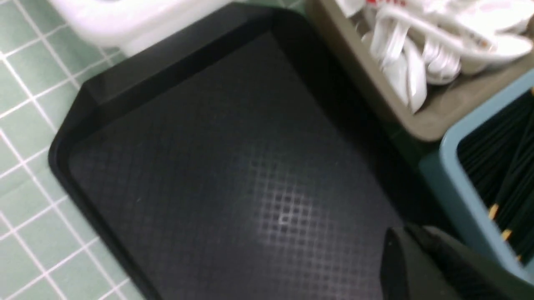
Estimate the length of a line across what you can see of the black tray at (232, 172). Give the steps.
True span ≈ 30.4 cm
Edges: (125, 269), (361, 97)
Span in pixels = √((361 - 125)² + (269 - 97)²) = 292 px
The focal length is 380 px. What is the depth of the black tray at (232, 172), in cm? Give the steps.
Distance = focal length × true span / span in pixels = 380 × 30.4 / 292 = 39.6 cm
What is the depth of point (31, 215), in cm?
34.3
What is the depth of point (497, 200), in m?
0.449
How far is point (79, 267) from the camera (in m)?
0.346
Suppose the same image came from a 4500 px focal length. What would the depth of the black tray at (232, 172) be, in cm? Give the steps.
Distance = focal length × true span / span in pixels = 4500 × 30.4 / 292 = 468.5 cm
